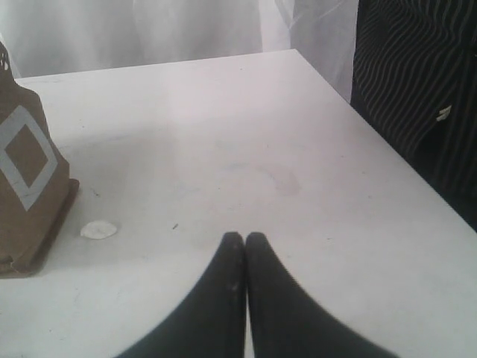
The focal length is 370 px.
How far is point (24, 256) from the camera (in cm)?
30.4
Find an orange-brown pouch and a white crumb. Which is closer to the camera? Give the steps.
Orange-brown pouch: at (30, 202), depth ≈ 31.1 cm
White crumb: at (99, 230), depth ≈ 35.0 cm
Comparison: 31.1 < 35.0
Closer to the camera: orange-brown pouch
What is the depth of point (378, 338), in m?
0.256
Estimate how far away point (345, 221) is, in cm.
34.8
